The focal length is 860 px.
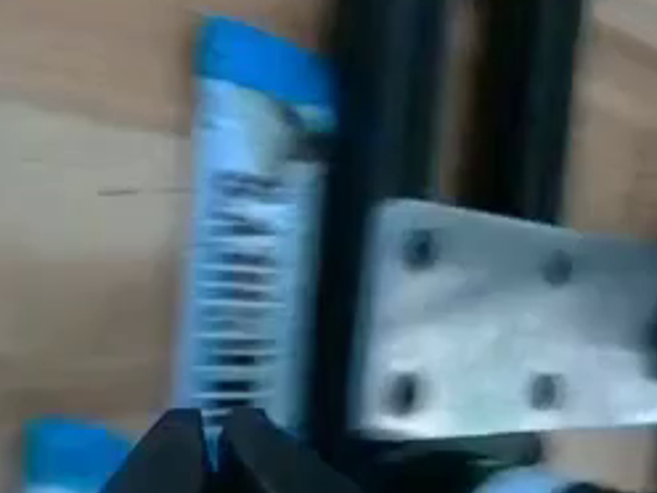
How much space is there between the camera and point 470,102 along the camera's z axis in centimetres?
27.3

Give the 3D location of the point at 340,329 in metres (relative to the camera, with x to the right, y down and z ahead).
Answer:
(0.002, 0.021, 0.214)

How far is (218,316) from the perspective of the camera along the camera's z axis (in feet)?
0.649

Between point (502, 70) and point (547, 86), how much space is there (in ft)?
0.049

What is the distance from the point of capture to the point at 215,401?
19.7 cm

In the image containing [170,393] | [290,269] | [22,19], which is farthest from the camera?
[290,269]

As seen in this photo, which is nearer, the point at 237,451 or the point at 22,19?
the point at 237,451

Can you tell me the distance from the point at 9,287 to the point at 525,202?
164mm

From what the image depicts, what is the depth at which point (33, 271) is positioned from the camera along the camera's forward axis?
0.167 metres

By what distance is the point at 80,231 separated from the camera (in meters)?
0.175

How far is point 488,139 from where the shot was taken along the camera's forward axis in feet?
0.901

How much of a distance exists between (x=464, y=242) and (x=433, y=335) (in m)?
0.027

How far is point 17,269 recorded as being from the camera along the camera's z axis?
0.539 ft

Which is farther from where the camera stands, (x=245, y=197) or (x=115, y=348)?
(x=245, y=197)

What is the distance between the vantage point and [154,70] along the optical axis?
187 millimetres

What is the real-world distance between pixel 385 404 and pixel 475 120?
0.326 ft

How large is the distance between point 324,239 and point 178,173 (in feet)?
0.143

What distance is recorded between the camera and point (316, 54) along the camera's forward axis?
8.61 inches

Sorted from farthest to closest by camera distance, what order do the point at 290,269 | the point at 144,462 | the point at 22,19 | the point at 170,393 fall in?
the point at 290,269 > the point at 170,393 > the point at 22,19 > the point at 144,462

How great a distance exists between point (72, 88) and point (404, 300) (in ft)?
0.321

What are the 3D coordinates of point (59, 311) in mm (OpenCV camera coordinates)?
(-56, 13, 172)

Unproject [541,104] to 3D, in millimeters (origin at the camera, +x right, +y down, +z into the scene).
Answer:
(61, -41, 279)

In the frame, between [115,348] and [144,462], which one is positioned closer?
[144,462]
